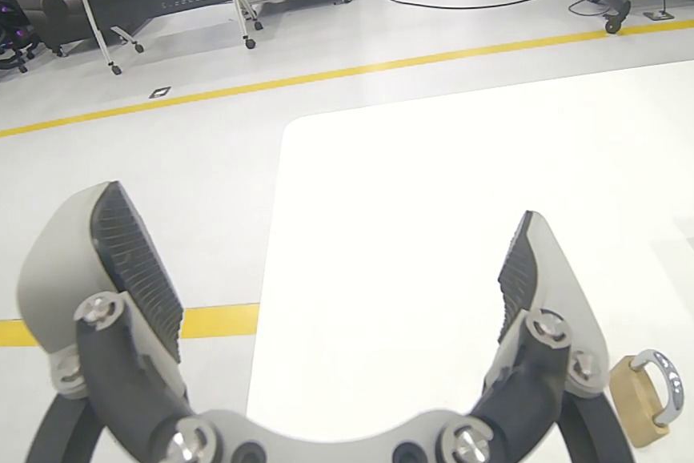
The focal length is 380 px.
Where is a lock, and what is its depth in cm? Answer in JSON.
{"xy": [642, 404], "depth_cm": 21.0}
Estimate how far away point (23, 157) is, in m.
2.291
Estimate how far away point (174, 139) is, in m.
2.091
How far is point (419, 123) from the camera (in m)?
0.482
